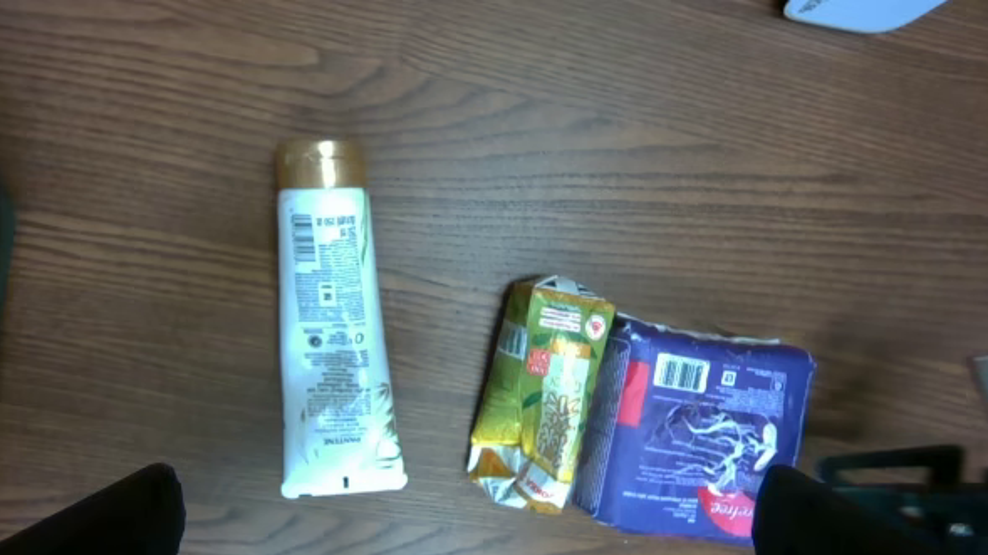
**If the camera pans steadily, which direction, left or right, makes the white tube drop out of view soonest?**
Right

**Which sits closer to the frame's left border: the white tube or the purple packet at pixel <700, 394>?**
The white tube

**In the camera image, with column numbers increasing rightward, does the purple packet at pixel <700, 394> have a smaller or larger column number than the gripper?**
Larger

